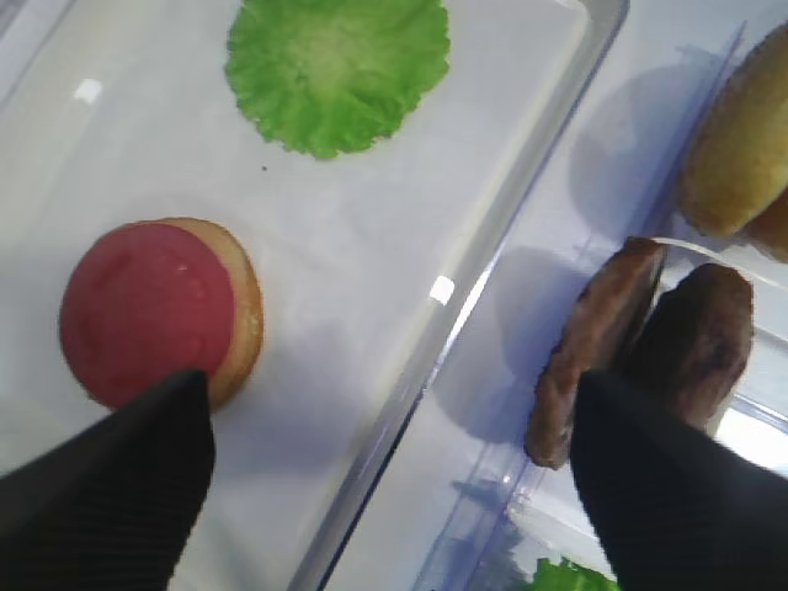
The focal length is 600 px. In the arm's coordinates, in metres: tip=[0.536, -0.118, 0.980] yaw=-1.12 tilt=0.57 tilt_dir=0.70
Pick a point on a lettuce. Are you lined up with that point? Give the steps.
Lettuce: at (326, 74)
Going straight down, the gripper lands at: (447, 409)
Gap right in the image ≈ -0.062 m
Gap up in the image ≈ 0.170 m
Image right, in the arm's axes = (cos(yaw), sin(yaw)) = (cos(-1.12), sin(-1.12)) = (0.436, -0.900)
Image up, in the arm's axes = (-sin(yaw), cos(yaw)) = (0.900, 0.436)
Move = gap right × image right + gap up × image up = -0.062 × (0.436, -0.900) + 0.170 × (0.900, 0.436) = (0.126, 0.130) m
Goal = tip + move = (0.536, -0.118) + (0.126, 0.130) = (0.662, 0.012) m
Length of the move = √(0.126² + 0.130²) = 0.181 m
Lined up (within 0.02 m)? 0.181 ≥ 0.02, so no
